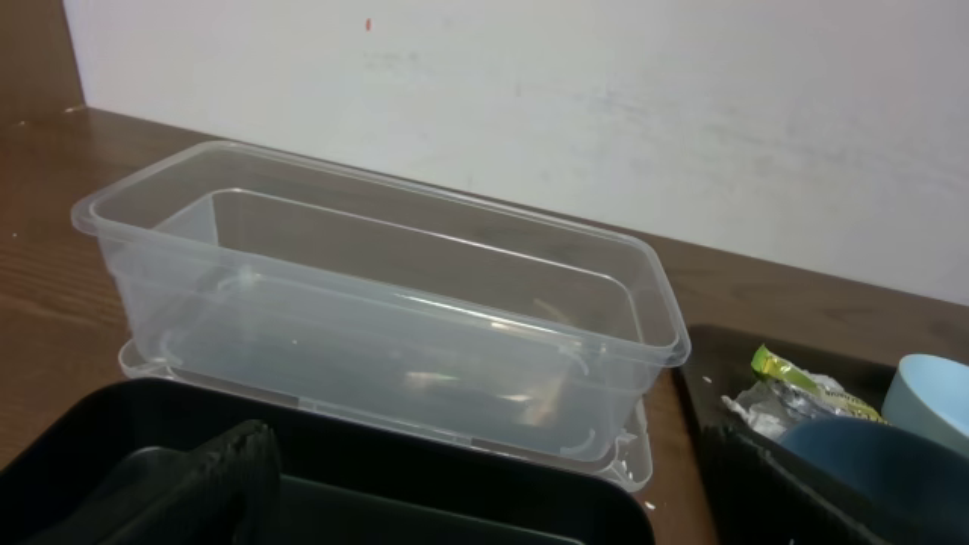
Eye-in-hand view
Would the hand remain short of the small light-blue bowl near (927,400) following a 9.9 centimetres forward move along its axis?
Yes.
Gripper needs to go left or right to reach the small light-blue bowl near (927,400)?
right
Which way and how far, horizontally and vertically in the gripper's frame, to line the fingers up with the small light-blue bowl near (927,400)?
Right by 32.2 centimetres, then down by 16.8 centimetres.
